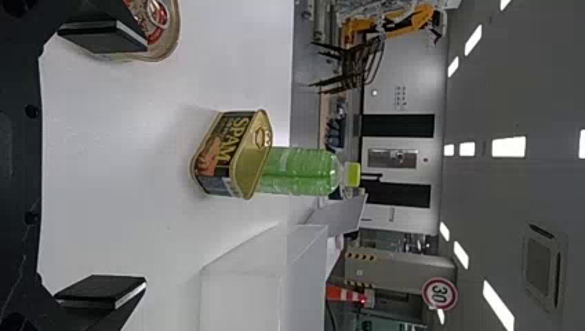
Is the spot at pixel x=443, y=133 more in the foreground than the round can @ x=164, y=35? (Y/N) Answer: N
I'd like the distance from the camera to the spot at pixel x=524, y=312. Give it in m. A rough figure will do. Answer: Roughly 3.6 meters from the viewpoint.
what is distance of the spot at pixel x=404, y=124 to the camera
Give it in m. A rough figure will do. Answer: I'd say 7.5 meters.
